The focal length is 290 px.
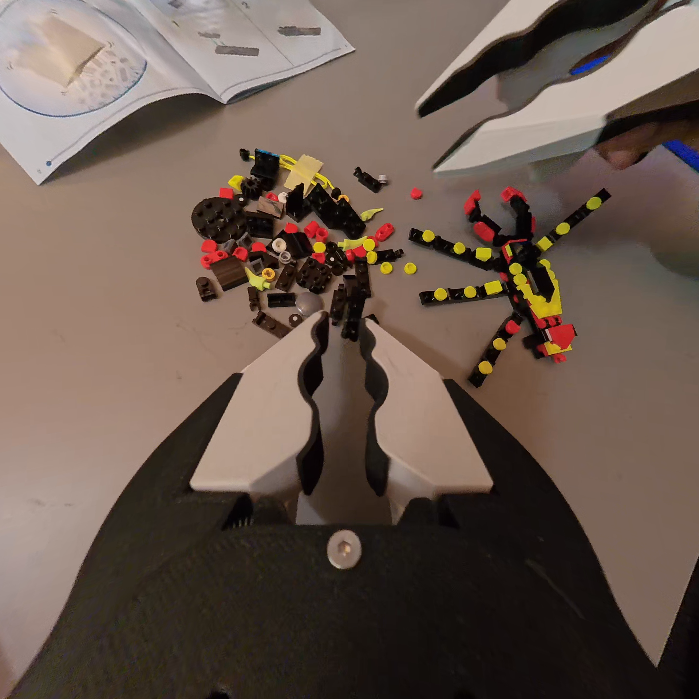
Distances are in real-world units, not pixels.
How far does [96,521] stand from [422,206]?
26.3 centimetres

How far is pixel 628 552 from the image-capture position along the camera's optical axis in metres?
0.174

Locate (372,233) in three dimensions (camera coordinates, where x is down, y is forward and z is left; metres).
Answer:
(-0.080, 0.204, -0.016)

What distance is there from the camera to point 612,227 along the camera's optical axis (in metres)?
0.256

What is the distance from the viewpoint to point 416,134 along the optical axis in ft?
0.792

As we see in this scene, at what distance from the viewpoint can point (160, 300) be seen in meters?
0.162

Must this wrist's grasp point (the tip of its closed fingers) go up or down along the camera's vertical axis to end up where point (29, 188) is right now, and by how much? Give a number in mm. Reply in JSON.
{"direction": "up", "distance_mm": 76}

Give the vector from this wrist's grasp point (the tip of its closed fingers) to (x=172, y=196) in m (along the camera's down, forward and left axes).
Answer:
(-0.081, 0.029, 0.110)

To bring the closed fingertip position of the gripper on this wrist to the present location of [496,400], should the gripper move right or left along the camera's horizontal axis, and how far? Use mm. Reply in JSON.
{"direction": "right", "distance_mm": 93}

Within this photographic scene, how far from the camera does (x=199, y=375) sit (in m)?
0.155

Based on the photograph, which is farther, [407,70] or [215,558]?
[407,70]

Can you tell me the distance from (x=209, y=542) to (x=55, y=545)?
0.437ft

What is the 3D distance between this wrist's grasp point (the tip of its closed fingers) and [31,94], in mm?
226

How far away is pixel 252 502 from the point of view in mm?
63

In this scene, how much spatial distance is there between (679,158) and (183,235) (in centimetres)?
48.4

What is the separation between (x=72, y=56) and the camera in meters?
0.172

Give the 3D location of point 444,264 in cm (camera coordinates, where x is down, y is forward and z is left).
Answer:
(-6.0, 20.9, -6.8)

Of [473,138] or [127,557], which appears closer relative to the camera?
[127,557]

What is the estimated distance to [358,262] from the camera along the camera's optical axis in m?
0.191

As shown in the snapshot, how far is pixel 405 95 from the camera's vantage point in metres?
0.252

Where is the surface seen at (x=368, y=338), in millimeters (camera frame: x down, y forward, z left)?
(-5, 123, -8)

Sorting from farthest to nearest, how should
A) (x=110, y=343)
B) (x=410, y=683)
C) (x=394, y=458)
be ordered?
1. (x=110, y=343)
2. (x=394, y=458)
3. (x=410, y=683)

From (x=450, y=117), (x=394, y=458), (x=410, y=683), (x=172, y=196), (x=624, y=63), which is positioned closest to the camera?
(x=410, y=683)

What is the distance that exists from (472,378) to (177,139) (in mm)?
244

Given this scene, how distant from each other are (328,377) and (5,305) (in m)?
0.166

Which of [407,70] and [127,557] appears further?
[407,70]

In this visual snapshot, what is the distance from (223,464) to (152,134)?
231 mm
